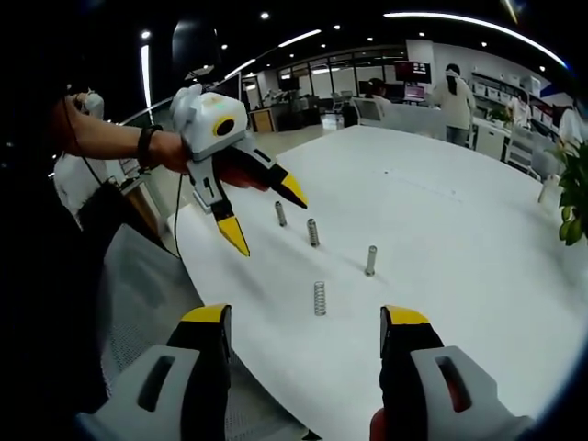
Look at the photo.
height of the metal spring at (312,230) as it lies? It's 5.3 cm tall.
